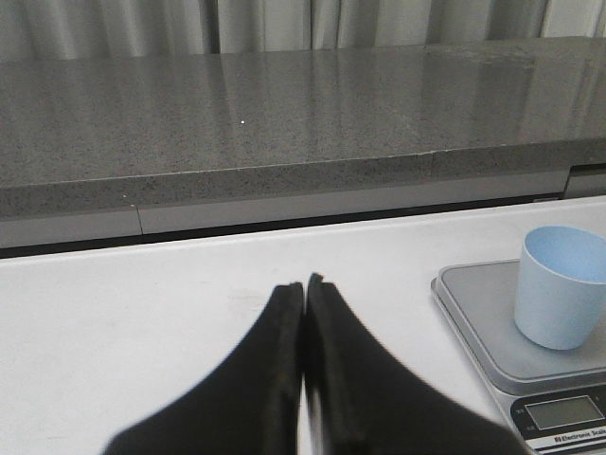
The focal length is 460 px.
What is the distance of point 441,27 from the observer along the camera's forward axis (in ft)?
3.927

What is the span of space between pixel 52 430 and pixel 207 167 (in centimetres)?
30.9

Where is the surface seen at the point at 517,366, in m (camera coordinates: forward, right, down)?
(0.379, 0.173, 0.129)

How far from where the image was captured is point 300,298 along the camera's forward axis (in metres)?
0.114

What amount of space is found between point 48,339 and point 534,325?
0.447 metres

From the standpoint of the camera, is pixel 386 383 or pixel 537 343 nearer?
pixel 386 383

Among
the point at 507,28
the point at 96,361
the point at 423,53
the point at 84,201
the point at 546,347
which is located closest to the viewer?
the point at 546,347

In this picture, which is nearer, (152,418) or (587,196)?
(152,418)

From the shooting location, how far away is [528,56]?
1.058 metres

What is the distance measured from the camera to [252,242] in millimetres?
594

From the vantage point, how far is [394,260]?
22.09 inches

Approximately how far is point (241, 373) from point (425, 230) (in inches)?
22.27

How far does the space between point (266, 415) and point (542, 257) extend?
401mm

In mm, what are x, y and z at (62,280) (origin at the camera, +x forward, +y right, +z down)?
(533, -274, 84)

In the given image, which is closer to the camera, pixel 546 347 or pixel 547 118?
pixel 546 347

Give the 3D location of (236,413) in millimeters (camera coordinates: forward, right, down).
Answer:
(64, -9, 28)

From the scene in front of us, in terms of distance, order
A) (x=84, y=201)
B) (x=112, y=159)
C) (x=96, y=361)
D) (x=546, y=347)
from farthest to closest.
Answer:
(x=112, y=159)
(x=84, y=201)
(x=96, y=361)
(x=546, y=347)

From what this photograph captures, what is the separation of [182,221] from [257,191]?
0.343 ft

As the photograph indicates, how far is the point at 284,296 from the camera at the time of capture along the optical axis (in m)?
0.113

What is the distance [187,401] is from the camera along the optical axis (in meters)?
0.068

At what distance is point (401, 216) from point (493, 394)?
30.8cm

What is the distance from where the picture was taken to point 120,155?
1.952 ft

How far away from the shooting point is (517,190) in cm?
66.5
